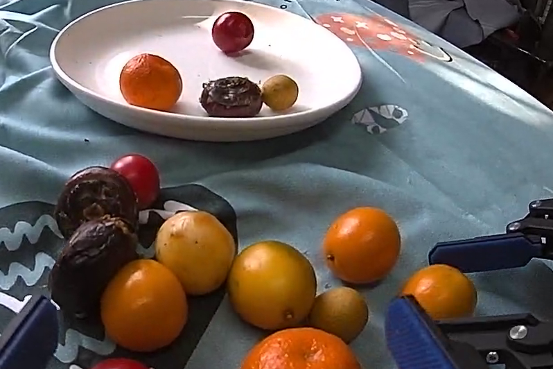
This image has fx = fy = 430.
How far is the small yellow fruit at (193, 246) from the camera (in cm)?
18.9
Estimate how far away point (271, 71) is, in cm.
37.0
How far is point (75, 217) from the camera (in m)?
0.200
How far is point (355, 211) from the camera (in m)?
0.203
